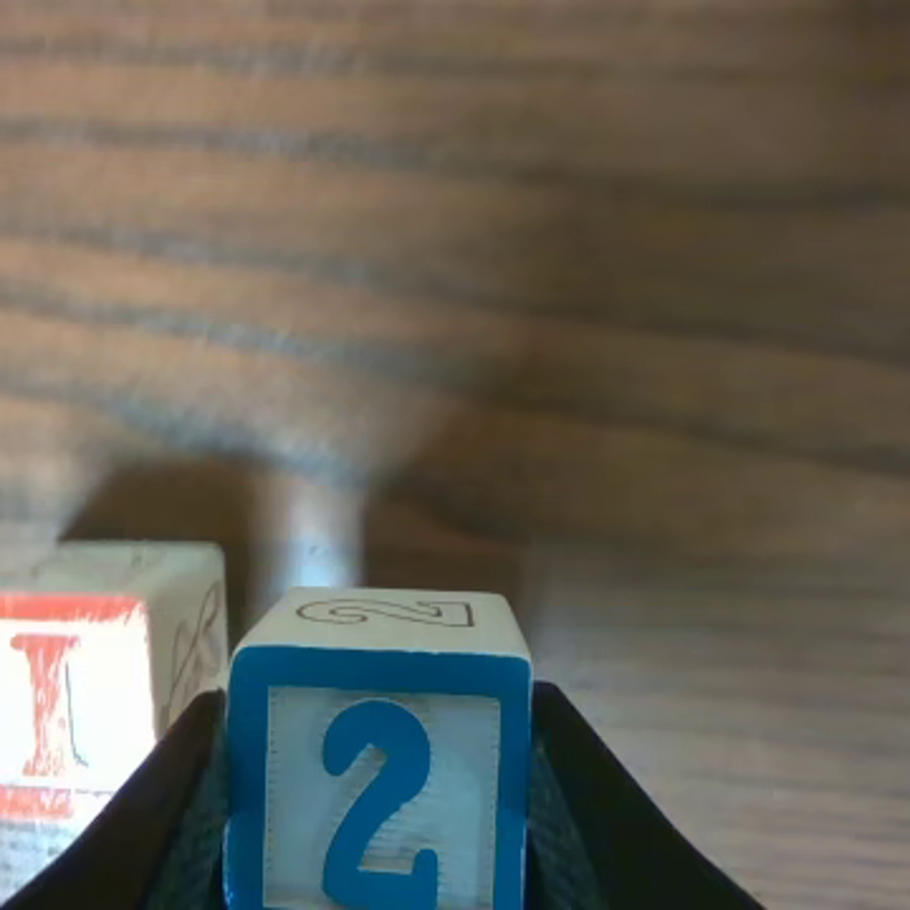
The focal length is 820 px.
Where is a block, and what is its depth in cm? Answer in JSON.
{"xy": [377, 673], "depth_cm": 7.8}
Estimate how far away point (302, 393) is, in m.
0.126
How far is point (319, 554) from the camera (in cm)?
12.8
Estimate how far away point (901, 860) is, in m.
0.119
